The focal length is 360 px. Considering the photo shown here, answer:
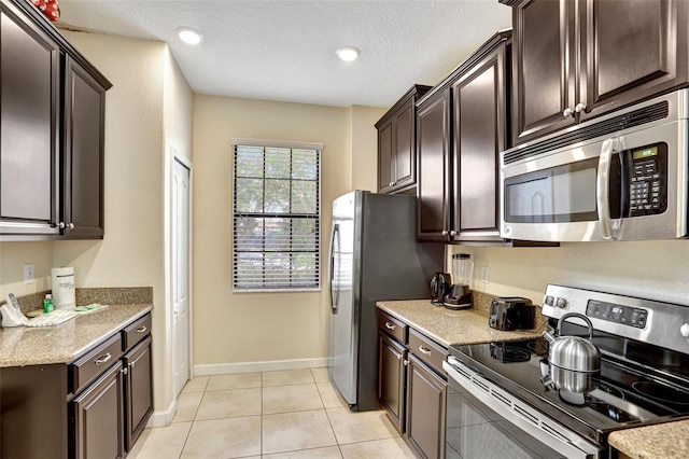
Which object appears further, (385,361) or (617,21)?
(385,361)

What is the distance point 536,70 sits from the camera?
5.32 ft

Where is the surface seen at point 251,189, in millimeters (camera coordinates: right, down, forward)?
(-968, -420, 3746)

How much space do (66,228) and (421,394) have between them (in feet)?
7.53

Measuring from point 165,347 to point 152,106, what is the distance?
1786mm

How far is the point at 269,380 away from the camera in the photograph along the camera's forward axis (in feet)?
11.6

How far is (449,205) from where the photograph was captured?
245cm

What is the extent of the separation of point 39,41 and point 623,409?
9.64 feet

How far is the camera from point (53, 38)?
194cm

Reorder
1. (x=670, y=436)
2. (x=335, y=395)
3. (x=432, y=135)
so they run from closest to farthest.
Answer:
(x=670, y=436)
(x=432, y=135)
(x=335, y=395)

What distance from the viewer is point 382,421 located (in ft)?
9.13

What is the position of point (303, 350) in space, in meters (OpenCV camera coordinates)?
(-0.44, 1.30, 3.86)

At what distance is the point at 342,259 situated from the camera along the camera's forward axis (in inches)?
122

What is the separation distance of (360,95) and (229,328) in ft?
8.88

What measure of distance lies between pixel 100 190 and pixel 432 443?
2692 millimetres

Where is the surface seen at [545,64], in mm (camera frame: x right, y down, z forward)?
(876, -721, 1571)

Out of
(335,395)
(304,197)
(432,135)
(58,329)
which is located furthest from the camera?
(304,197)

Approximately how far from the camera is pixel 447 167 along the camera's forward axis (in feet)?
8.08

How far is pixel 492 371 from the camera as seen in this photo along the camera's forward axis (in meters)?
1.45

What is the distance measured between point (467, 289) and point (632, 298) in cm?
125

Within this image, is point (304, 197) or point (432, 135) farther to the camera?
point (304, 197)

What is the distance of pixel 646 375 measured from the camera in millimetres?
1352

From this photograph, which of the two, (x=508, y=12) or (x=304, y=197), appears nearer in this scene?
(x=508, y=12)
